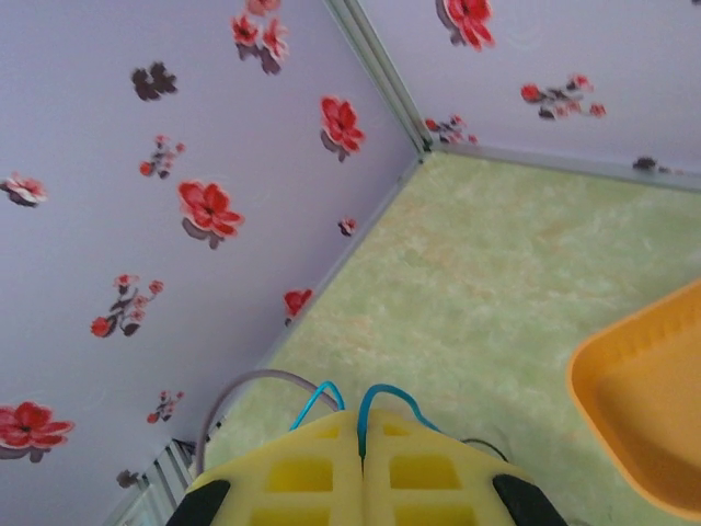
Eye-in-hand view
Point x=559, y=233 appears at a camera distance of fifty-seven centimetres.
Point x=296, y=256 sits seventy-nine centimetres from the camera.
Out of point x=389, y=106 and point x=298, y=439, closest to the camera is point x=298, y=439.
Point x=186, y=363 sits seventy-two centimetres from the camera.
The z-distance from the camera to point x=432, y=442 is seven centimetres.
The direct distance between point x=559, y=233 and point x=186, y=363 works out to sixty-one centimetres.
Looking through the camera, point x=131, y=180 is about fifty-eight centimetres away.
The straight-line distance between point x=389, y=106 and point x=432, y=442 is eighty centimetres.
